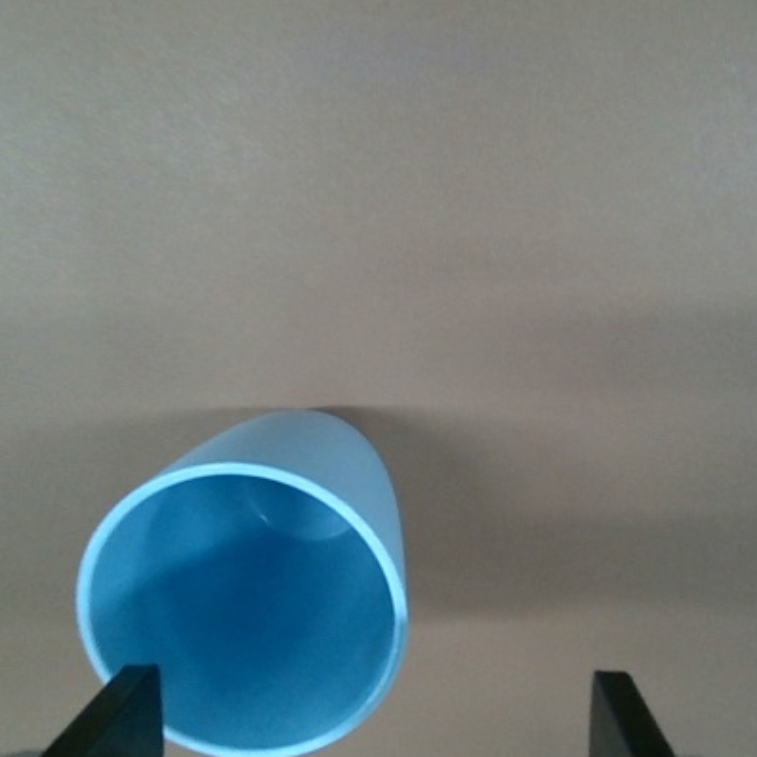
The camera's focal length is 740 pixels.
(1) From the wrist camera view, how far is the cup from the fingertips? Round it.
Solution: 0.10 metres.
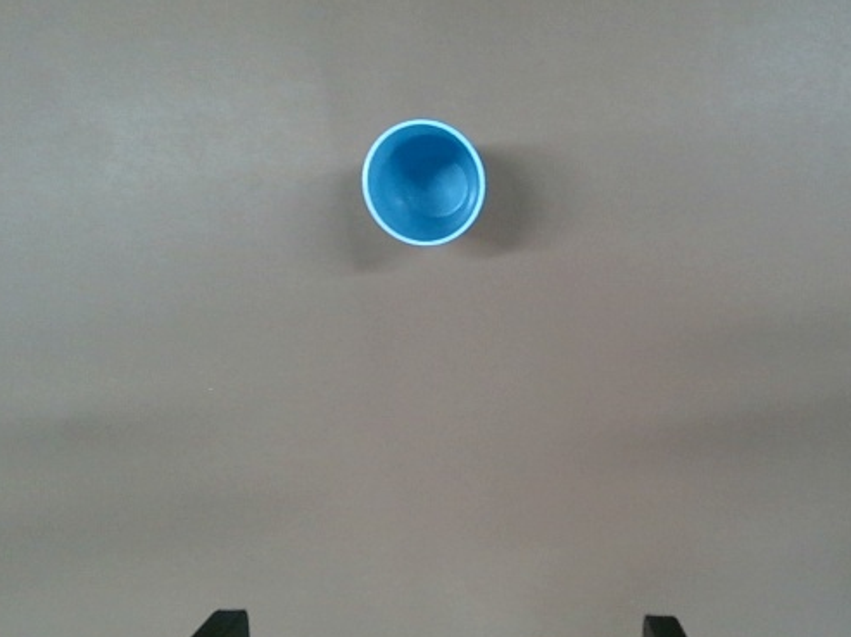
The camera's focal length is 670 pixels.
(2) From the wrist camera view, how far is the cup from the fingertips? Round it.
Solution: 0.43 metres.
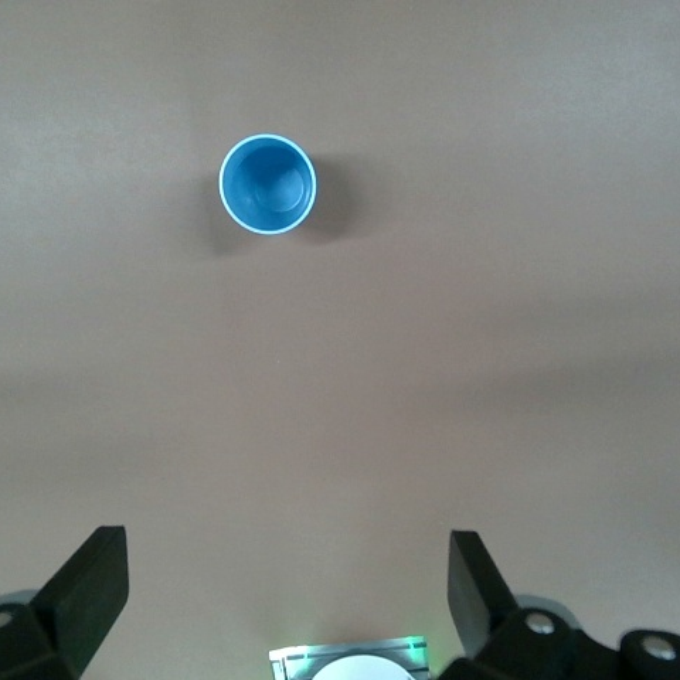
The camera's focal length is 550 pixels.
(3) From the wrist camera view, how far is the cup from the fingertips? Round it.
Solution: 0.44 metres.
